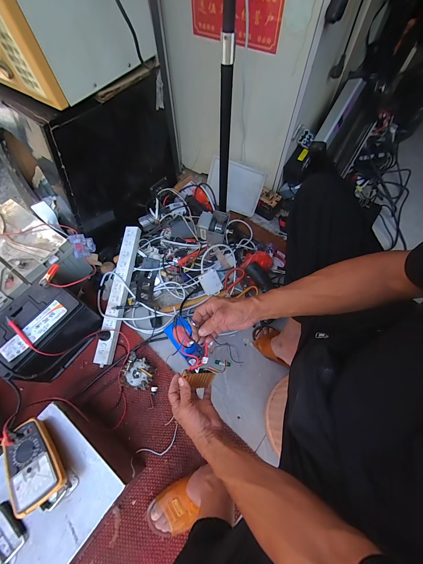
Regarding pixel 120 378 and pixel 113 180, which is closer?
pixel 120 378

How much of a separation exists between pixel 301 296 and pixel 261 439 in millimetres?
490

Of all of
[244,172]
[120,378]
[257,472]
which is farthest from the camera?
[244,172]

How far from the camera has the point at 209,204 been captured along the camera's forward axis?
102.9 cm

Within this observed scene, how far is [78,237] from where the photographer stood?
0.79 meters

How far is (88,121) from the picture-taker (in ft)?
3.31

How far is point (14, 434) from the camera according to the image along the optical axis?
530mm

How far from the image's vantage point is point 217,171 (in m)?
0.94

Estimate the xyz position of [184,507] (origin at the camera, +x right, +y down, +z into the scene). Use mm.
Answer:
(-65, 547, 590)

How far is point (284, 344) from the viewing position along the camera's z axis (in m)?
0.66

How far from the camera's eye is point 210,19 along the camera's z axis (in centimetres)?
74.6

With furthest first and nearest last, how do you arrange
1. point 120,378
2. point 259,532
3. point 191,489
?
point 120,378 → point 191,489 → point 259,532

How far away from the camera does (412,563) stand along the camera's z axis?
0.20m

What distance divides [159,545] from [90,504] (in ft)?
0.77

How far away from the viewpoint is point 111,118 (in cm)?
99.5

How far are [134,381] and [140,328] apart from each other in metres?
0.18

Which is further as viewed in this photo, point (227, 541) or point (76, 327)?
point (76, 327)

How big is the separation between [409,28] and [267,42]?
117.7 centimetres

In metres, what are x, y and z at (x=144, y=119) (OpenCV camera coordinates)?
(-0.280, -0.679, 1.017)

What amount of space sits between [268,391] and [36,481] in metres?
0.59

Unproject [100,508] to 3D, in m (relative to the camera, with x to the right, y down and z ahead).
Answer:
(-0.234, 0.475, 0.511)

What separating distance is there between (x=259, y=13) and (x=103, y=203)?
77.7cm

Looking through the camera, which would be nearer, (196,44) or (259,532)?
(259,532)
